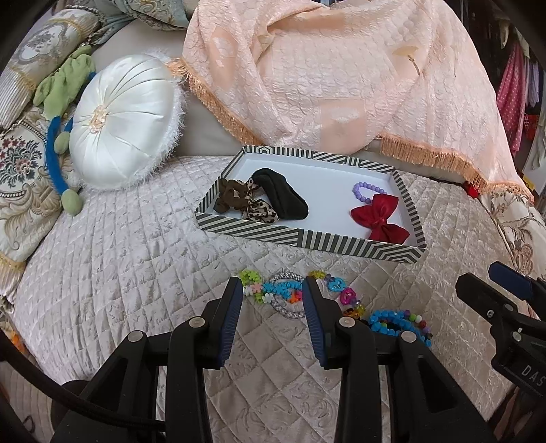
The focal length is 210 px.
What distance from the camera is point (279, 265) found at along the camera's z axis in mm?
264

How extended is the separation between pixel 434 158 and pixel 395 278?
1.170 feet

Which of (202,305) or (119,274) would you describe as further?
(119,274)

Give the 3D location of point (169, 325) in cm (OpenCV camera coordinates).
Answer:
(-11.7, 11.0, 19.8)

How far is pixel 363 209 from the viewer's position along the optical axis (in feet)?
1.030

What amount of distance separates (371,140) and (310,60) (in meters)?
0.229

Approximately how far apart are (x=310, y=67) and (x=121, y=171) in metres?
0.475

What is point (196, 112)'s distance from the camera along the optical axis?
45.5 centimetres

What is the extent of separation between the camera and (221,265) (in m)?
0.262

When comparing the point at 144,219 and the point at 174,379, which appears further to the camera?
the point at 144,219

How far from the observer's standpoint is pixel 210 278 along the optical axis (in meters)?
0.249

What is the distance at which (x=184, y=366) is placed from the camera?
0.173ft

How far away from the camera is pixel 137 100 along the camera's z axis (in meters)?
0.318

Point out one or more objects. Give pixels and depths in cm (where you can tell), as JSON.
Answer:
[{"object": "red bow", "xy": [377, 215], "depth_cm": 29.7}, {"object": "striped tray", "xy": [307, 239], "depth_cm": 26.3}, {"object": "purple bead bracelet", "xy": [367, 186]}, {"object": "peach fringed blanket", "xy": [324, 75], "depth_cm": 35.5}, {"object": "black scrunchie", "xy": [393, 326], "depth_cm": 18.5}, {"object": "round white cushion", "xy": [126, 123], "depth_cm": 32.7}]

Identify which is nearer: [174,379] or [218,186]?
[174,379]

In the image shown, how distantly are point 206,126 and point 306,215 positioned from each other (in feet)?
1.242

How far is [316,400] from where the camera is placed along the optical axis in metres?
0.145

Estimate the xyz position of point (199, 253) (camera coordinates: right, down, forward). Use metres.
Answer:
(-0.102, 0.034, 0.277)
